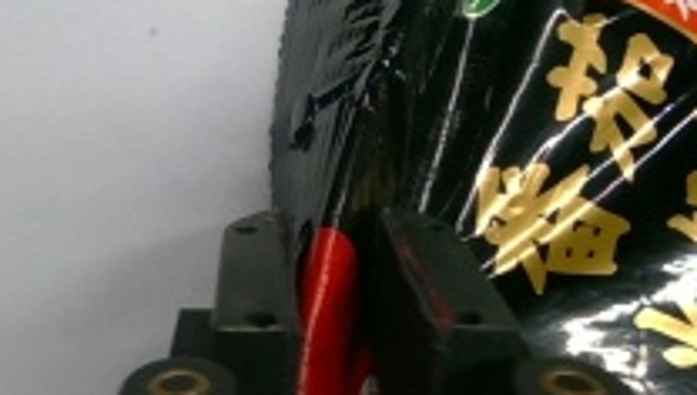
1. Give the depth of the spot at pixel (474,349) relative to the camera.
6.9cm, roughly.
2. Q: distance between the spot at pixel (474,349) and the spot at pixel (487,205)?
Roughly 3.2cm in a straight line.
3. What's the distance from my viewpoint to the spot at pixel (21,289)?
I'd say 10.9cm.
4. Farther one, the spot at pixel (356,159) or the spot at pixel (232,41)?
The spot at pixel (232,41).
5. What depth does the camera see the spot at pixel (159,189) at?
The camera is 12.2cm from the spot at pixel (159,189).
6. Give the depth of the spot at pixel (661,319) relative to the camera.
I'd say 9.7cm.
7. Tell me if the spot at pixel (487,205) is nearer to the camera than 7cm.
no
